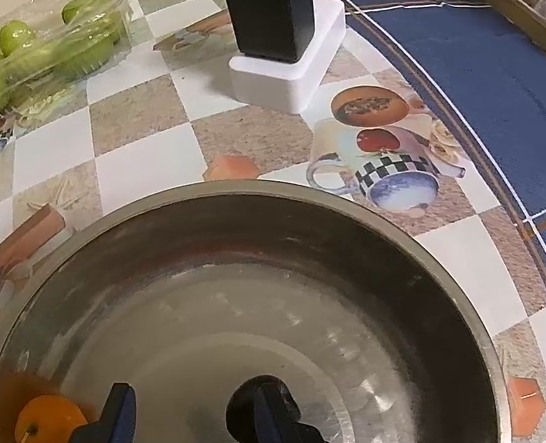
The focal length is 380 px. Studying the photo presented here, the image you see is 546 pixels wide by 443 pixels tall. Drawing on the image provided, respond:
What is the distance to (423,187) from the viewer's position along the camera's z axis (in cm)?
19.7

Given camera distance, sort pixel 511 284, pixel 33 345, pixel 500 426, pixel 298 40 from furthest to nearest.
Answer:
pixel 298 40 → pixel 511 284 → pixel 33 345 → pixel 500 426

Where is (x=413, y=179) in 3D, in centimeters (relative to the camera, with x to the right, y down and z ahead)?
(7.8, -2.6, 20.0)

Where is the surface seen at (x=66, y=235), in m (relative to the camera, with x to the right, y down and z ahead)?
(-0.118, 0.004, 0.195)

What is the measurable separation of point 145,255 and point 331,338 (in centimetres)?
9.3

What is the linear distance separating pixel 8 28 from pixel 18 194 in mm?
205

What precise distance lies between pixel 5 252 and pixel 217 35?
22.8cm

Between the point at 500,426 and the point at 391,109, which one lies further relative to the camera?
the point at 391,109

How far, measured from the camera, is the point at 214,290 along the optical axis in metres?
0.171

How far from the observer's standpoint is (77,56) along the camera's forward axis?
9.73 inches

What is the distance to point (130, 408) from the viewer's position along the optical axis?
0.094m

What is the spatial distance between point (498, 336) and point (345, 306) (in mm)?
81

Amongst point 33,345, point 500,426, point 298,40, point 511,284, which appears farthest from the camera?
point 298,40

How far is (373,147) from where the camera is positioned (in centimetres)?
21.2

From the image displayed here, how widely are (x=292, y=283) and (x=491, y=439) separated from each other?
0.362ft

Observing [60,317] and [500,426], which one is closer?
[500,426]

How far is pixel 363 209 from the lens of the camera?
15.5 cm

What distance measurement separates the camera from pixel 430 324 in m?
0.142

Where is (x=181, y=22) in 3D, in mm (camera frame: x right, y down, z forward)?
(-70, -182, 299)

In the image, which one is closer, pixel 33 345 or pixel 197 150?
pixel 33 345

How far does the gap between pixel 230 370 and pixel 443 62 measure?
266 millimetres

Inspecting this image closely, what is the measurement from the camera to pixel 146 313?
0.167 m

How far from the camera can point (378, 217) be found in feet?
0.502
